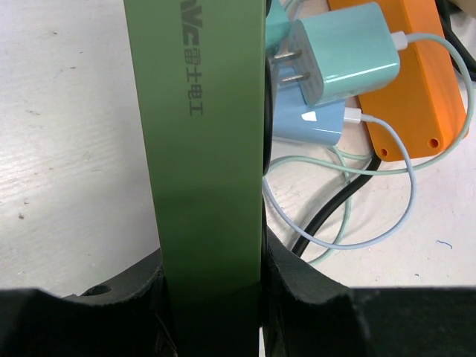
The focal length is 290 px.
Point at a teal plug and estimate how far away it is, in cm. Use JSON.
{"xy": [344, 57], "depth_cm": 13.8}
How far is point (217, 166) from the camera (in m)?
0.069
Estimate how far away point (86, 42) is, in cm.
14.7
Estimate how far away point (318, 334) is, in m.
0.049
